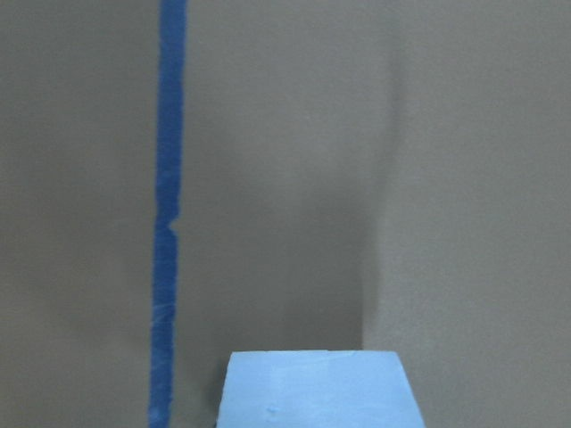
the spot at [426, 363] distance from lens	17 cm
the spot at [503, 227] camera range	17 cm
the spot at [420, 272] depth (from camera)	17 cm
